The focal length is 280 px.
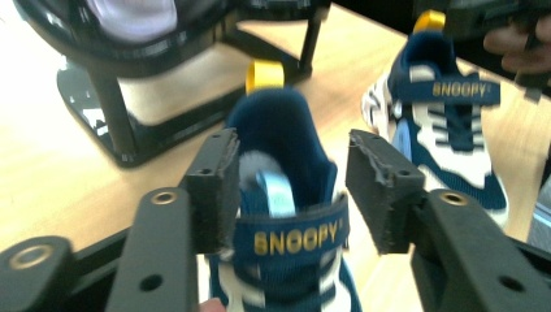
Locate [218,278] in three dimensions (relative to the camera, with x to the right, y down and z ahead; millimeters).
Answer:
(-27, 58, 133)

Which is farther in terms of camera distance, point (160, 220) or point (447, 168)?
point (447, 168)

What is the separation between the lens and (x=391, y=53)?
1.569 feet

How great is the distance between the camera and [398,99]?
0.263 m

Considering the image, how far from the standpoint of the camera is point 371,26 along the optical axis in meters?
0.553

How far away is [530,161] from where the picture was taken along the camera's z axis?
12.93 inches

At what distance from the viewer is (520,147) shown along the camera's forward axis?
0.345 metres

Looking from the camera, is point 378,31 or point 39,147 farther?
point 378,31

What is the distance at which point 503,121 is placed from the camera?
38.1 cm

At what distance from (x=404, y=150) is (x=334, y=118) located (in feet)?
0.341

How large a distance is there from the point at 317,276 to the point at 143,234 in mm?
94

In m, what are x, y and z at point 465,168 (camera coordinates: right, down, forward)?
(0.151, 0.010, 0.222)

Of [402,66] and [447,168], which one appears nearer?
[447,168]

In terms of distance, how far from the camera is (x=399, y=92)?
0.851 ft

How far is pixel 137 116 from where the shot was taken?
0.285 meters

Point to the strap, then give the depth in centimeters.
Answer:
(294,238), 11.6 centimeters

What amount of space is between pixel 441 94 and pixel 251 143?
16.5cm

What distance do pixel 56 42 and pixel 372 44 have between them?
0.464m
